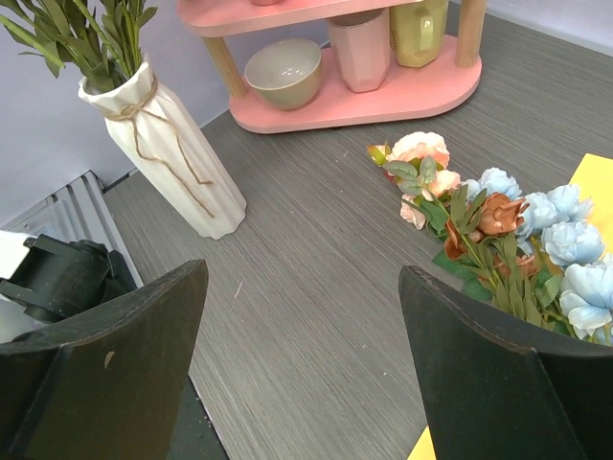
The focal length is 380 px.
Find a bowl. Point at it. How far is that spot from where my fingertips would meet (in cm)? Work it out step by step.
Where the fingertips would meet: at (300, 275), depth ≈ 14.9 cm
Bowl: at (283, 71), depth ≈ 57.3 cm
Ahead = object depth - fingertip depth = 57.3 - 14.9 = 42.4 cm
Right of the fingertips ≈ -3.4 cm
Down from the fingertips ≈ -26.0 cm
Distance = sqrt(ahead^2 + right^2 + down^2) = sqrt(42.4^2 + (-3.4)^2 + (-26.0)^2) = 49.9 cm
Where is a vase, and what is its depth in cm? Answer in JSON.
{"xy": [151, 126], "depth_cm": 35.8}
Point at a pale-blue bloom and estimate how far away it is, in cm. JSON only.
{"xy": [571, 243], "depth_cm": 32.7}
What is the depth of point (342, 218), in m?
0.484
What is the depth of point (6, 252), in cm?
35.9
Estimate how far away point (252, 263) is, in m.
0.481
